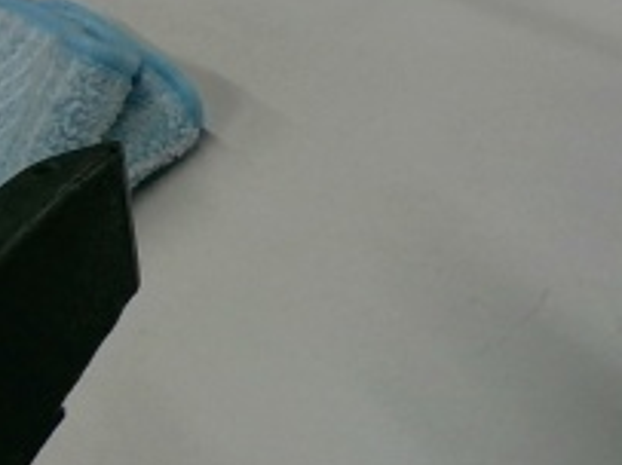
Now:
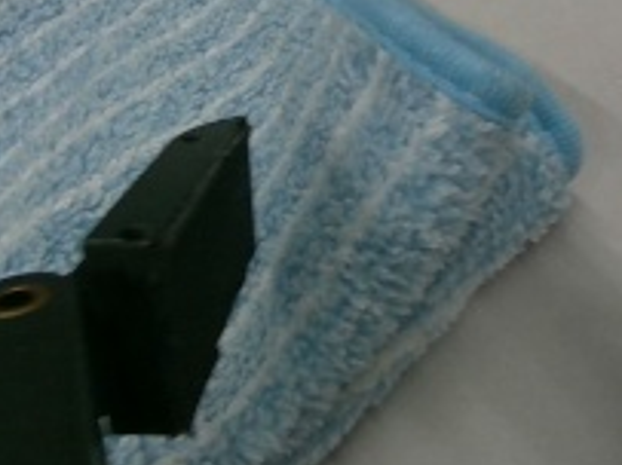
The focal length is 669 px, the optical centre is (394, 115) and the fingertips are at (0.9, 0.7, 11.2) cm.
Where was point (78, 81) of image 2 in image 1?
out of view
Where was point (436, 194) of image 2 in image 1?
[70, 107]
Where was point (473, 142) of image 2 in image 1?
[87, 79]
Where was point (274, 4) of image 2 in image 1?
[43, 52]
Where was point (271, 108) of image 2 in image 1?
[24, 101]
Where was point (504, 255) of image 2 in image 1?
[148, 160]
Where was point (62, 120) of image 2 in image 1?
out of view
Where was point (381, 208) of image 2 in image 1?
[45, 118]
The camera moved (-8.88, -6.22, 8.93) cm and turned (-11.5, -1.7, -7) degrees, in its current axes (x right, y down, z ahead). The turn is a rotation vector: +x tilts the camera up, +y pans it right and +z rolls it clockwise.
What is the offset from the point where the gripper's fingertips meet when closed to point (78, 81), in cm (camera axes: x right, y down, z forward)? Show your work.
Match in image 1: out of view, so can't triangulate
Estimated depth: about 15.4 cm
Right of the camera = (x - centre x) * depth / focal length = (78 - 394) * 15.4 / 669 = -7.3 cm
Down from the camera = (y - centre y) * depth / focal length = (81 - 115) * 15.4 / 669 = -0.8 cm
From the fingertips = (right, down, depth) - fingertips = (-7.3, -0.8, 15.4) - (0.9, 0.7, 11.2) = (-8.2, -1.5, 4.2) cm
Would closing now pinch that exact spot? no
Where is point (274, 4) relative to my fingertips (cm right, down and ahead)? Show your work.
Match in image 1: (43, 52)
Lens distortion: small
Without the rotation = (43, 52) rotated by (11.5, 1.7, 7) degrees = (71, -129)
Parallax in x = 71 - 274 = -203 px
Pixels from centre = 71 - 394 = -323 px
Depth = (focal length * move right - pixels from centre * move ahead) / parallax = (669 * (-8.88) - (-323) * 8.93) / (-203) = (-5940.72 - (-2884.39)) / (-203) = -3056.33 / (-203) = 15.1 cm
Right of the camera = (x - centre x) * depth / focal length = (274 - 394) * 15.1 / 669 = -2.7 cm
Down from the camera = (y - centre y) * depth / focal length = (4 - 115) * 15.1 / 669 = -2.5 cm
From the fingertips = (right, down, depth) - fingertips = (-2.7, -2.5, 15.1) - (0.9, 0.7, 11.2) = (-3.6, -3.2, 3.9) cm
Would closing now pinch that exact spot? no
